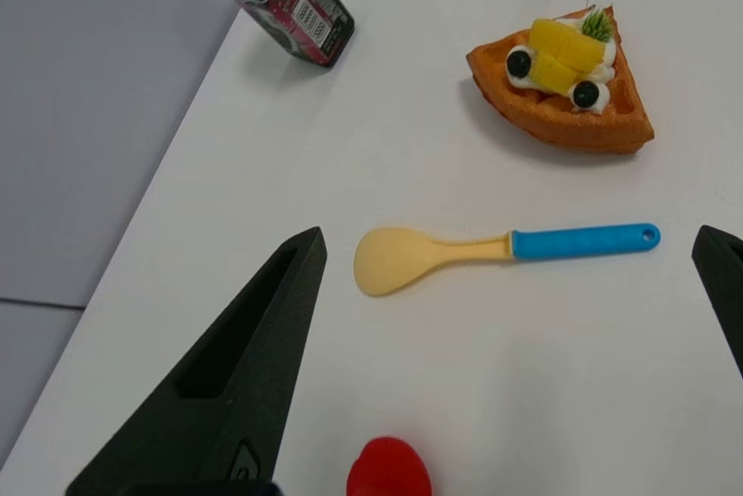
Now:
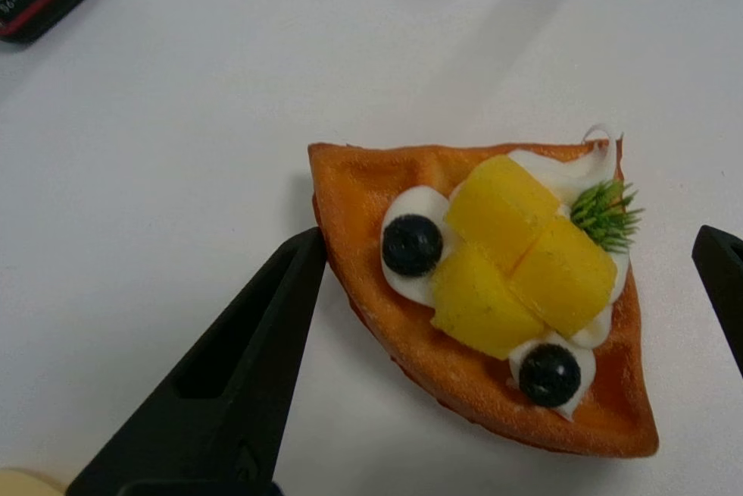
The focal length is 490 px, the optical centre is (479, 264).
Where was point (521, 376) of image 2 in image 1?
[574, 98]
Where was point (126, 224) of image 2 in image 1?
[391, 126]
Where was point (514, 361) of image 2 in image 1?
[570, 94]
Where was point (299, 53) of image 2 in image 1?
[447, 27]
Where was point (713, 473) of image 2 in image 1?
[702, 153]
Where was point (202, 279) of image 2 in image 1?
[430, 139]
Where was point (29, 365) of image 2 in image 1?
[368, 194]
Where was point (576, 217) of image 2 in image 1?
[586, 33]
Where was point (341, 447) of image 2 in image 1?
[510, 190]
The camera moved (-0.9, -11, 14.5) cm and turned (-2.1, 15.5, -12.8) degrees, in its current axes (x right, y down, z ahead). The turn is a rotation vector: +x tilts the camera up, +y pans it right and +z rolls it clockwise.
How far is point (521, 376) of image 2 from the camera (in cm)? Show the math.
In image 1: (574, 98)
Lens distortion: small
Without the rotation = (574, 98) rotated by (2.1, -15.5, 12.8) degrees = (478, 93)
Parallax in y = 93 - 376 = -283 px
Pixels from centre = 93 - 264 = -171 px
Depth = (focal length * move down - pixels from centre * move ahead) / parallax = (490 * (-11) - (-171) * 14.5) / (-283) = (-5390 - (-2479.5)) / (-283) = -2910.5 / (-283) = 10.3 cm
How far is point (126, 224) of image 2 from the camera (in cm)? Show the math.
In image 1: (391, 126)
Lens distortion: small
Without the rotation = (391, 126) rotated by (2.1, -15.5, 12.8) degrees = (282, 61)
Parallax in y = 61 - 224 = -163 px
Pixels from centre = 61 - 264 = -203 px
Depth = (focal length * move down - pixels from centre * move ahead) / parallax = (490 * (-11) - (-203) * 14.5) / (-163) = (-5390 - (-2943.5)) / (-163) = -2446.5 / (-163) = 15.0 cm
